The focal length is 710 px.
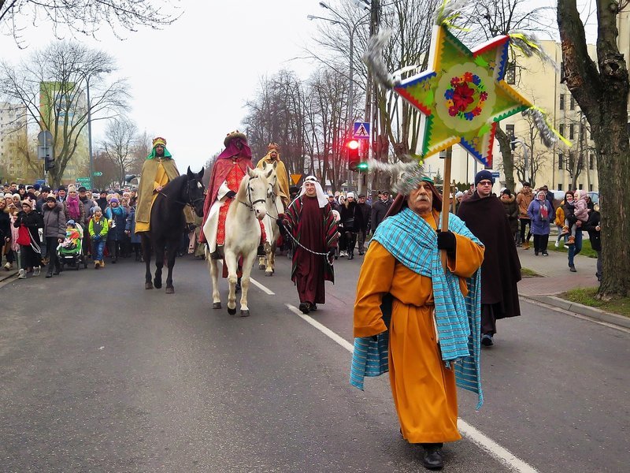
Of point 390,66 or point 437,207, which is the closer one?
point 437,207

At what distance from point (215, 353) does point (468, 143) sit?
4.16 metres

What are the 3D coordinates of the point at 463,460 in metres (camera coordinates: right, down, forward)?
(0.95, 1.44, 4.55)

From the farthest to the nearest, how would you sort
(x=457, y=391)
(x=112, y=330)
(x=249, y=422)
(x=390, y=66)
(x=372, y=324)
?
(x=390, y=66), (x=112, y=330), (x=457, y=391), (x=249, y=422), (x=372, y=324)

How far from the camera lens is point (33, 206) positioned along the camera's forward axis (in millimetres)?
16719

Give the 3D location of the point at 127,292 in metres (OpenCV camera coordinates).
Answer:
(-3.46, 1.03, 13.08)

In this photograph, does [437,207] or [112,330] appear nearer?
[437,207]

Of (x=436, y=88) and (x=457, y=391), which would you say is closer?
(x=436, y=88)

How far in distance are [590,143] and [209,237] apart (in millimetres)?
70354

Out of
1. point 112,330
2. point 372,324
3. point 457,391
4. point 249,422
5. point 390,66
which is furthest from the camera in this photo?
point 390,66

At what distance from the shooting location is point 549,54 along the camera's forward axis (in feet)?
15.4

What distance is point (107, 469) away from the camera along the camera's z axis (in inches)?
176

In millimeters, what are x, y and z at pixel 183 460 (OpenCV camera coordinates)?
(-851, 1454, 4590)

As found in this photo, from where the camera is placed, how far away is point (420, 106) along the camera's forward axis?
4539 mm

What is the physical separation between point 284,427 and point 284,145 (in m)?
47.1

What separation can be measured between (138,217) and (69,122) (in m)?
53.6

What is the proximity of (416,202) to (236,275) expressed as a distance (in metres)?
6.06

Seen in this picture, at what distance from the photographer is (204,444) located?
4.89 m

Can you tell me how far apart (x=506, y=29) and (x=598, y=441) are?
18.2 metres

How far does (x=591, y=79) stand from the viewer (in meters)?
11.2

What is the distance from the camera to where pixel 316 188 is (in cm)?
1063

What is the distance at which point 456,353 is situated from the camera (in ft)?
14.4

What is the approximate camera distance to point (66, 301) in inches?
473
